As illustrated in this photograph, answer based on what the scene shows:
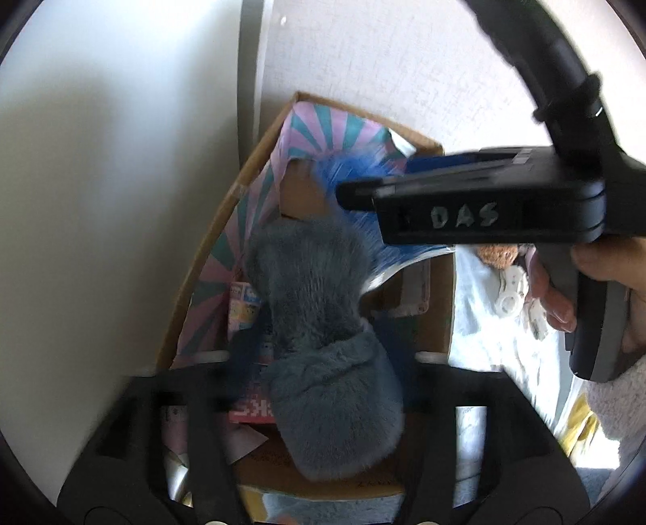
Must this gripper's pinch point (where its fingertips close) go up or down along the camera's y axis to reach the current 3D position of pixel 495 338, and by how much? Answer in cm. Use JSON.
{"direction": "down", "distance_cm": 7.1}

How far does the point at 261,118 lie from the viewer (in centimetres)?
28.5

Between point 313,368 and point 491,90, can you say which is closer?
point 313,368

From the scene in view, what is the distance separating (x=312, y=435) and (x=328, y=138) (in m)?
0.282

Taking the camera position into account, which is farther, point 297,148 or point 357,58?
point 297,148

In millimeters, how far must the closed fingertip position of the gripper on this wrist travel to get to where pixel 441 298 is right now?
100

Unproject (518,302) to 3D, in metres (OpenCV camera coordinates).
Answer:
(0.298, 0.060, 0.287)

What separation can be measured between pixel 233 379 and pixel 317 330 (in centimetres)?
3.8

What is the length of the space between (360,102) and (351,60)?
5.6cm

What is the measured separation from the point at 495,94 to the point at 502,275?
0.870ft

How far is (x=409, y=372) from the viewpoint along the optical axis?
0.072 meters

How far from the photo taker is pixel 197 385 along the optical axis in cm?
6.6

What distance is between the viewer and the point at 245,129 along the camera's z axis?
27.7 cm

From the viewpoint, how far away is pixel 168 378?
66mm

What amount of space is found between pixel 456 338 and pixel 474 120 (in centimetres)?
26.3

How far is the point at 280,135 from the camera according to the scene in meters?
0.222

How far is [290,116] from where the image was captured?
23.5 cm

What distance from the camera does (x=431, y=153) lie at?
0.248m

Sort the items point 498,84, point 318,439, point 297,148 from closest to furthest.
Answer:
point 318,439 → point 498,84 → point 297,148

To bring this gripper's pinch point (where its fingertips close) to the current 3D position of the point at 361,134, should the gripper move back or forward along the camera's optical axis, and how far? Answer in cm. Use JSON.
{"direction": "forward", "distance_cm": 12.1}

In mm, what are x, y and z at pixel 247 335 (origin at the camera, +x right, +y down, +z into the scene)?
(-30, 29, 93)

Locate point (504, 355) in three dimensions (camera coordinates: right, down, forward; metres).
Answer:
(0.260, 0.133, 0.267)

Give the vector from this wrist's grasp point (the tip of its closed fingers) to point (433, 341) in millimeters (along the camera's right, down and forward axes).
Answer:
(81, 22, 32)

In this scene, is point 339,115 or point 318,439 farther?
point 339,115

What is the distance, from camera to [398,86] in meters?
0.213

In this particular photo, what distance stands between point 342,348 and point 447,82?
27.8 centimetres

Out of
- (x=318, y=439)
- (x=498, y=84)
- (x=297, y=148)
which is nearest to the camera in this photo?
(x=318, y=439)
